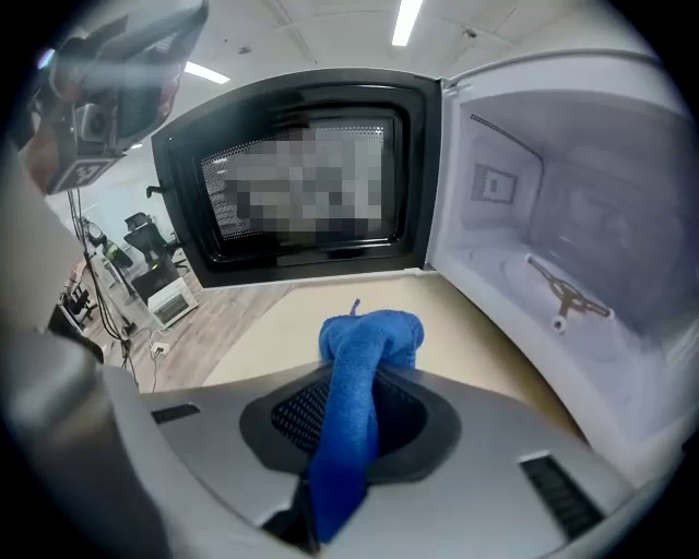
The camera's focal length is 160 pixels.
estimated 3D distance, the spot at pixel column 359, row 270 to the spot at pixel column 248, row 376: 17.6cm.
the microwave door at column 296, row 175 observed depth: 15.7cm.
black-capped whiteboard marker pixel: Black-capped whiteboard marker not found.
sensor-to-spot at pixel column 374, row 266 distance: 21.9cm.
